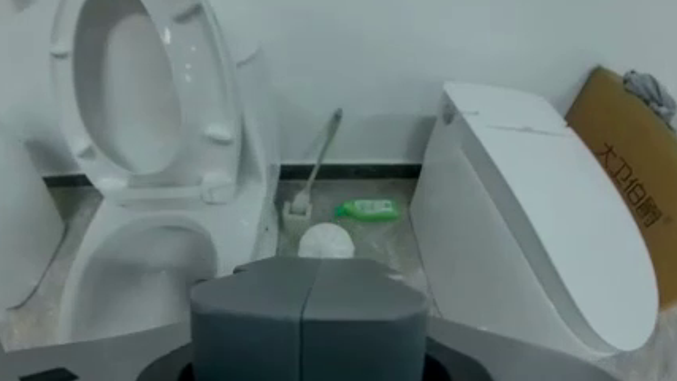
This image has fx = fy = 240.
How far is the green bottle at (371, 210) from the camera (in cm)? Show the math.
True size ≈ 23.0 cm
Edges: (336, 210), (397, 210)
Size in pixels = 397 - 336 = 61 px
Depth = focal length × true size / size in pixels = 240 × 23.0 / 61 = 90.5 cm
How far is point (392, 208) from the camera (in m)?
0.881
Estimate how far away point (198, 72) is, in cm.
29.5
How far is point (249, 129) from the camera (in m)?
0.411
